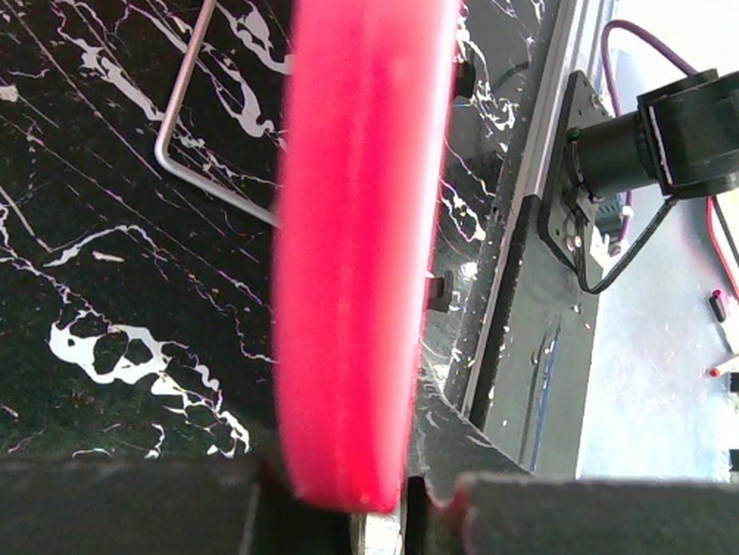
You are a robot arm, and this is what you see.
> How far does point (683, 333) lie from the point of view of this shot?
65.1 centimetres
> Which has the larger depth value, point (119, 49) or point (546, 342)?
point (546, 342)
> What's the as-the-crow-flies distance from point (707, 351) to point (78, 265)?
73.2 centimetres
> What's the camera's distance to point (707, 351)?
70.4 centimetres
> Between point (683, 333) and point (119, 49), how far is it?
64.5 centimetres
